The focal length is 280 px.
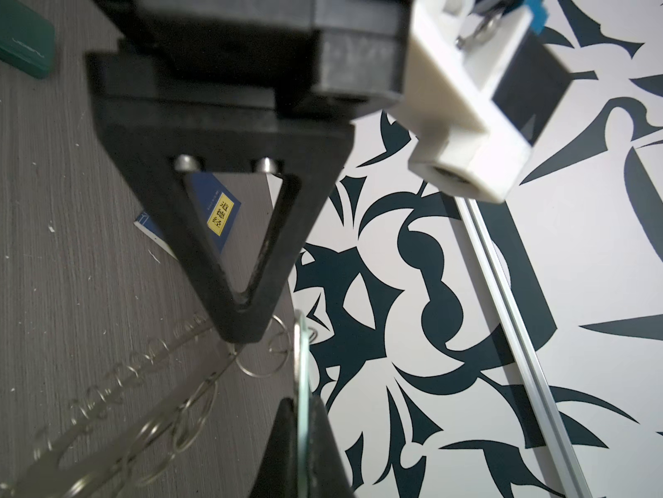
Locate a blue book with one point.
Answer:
(213,211)

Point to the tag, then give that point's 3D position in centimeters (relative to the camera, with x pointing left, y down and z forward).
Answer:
[302,366], at (1.0, 3.7, 9.2)

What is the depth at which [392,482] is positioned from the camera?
0.574 meters

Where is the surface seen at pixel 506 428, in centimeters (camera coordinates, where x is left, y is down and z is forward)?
(-29.5, 28.7, 50.9)

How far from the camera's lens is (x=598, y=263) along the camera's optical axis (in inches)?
18.81

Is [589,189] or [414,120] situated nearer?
[414,120]

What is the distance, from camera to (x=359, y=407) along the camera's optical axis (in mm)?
612

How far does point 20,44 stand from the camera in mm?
278

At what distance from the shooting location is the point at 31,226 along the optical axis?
25.8cm

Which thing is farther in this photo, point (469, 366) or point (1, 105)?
point (469, 366)

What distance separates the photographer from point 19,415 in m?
0.215

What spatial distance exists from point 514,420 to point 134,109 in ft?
2.105

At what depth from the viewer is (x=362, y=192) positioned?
2.145 ft

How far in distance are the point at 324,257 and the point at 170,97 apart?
0.616 meters

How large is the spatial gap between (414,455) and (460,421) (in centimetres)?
11.4

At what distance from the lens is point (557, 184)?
19.93 inches

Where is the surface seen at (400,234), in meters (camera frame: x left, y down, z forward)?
(-0.140, -0.028, 0.612)

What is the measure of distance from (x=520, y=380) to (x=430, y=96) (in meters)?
0.560

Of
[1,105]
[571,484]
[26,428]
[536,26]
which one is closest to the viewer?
[536,26]
